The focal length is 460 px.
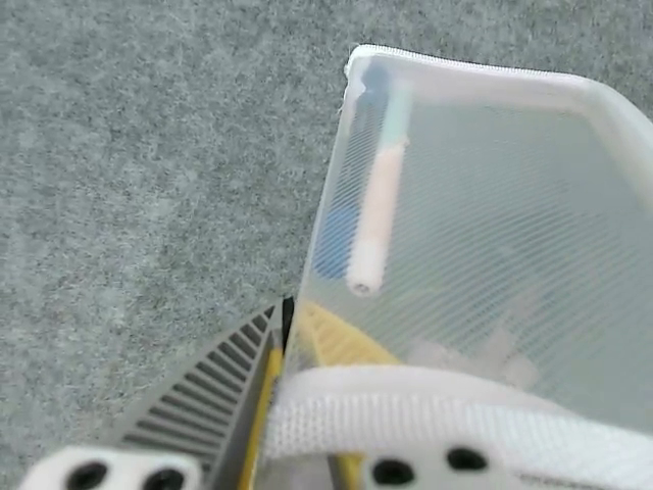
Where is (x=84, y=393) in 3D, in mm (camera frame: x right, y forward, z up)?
(-121, 244, -80)

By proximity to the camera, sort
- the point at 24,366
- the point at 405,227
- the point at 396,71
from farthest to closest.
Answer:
the point at 24,366 > the point at 396,71 > the point at 405,227

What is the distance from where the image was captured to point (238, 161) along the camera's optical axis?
0.237 metres

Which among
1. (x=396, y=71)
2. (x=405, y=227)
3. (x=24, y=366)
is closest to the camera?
(x=405, y=227)

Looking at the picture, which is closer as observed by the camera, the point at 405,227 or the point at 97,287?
the point at 405,227

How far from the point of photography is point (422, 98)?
0.195m

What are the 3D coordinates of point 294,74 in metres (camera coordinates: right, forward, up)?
(-0.010, 0.231, 0.082)

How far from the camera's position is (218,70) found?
0.746 ft

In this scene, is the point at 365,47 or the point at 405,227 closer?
the point at 405,227

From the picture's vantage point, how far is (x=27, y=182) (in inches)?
8.93

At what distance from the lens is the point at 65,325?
0.239m

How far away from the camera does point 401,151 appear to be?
0.621 feet

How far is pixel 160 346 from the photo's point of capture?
0.247 m

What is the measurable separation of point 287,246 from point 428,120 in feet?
0.320

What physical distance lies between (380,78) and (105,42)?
130mm

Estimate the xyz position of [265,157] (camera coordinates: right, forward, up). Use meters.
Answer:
(-0.025, 0.238, 0.042)

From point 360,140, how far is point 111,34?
128 mm

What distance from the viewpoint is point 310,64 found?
0.759 ft

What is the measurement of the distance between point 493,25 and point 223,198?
16.3cm

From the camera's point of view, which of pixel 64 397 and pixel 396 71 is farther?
pixel 64 397

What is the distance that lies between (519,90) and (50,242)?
23.3cm

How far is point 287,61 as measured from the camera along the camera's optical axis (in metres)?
0.230

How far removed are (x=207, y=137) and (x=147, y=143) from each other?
0.096 ft
